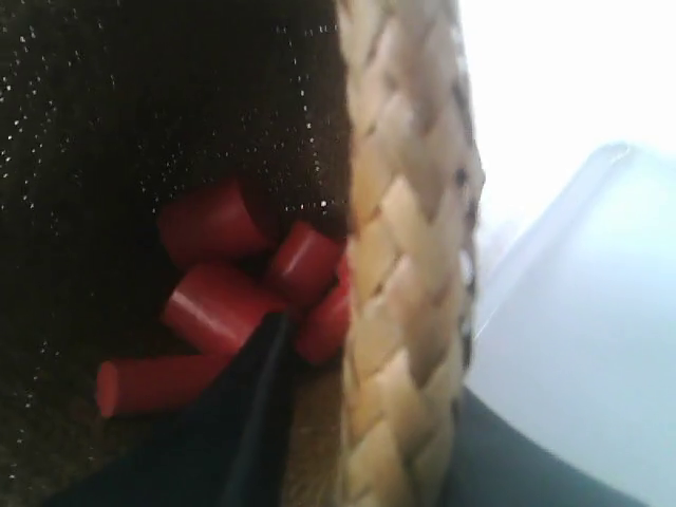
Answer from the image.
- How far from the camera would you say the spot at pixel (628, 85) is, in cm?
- 37.9 cm, roughly.
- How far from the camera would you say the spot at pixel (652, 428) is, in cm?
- 29.2 cm, roughly.
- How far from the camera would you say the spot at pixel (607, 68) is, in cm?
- 38.7 cm, roughly.
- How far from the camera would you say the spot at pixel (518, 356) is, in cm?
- 31.9 cm, roughly.
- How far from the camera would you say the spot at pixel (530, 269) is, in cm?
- 33.8 cm, roughly.
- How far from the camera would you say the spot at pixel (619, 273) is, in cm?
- 32.8 cm, roughly.
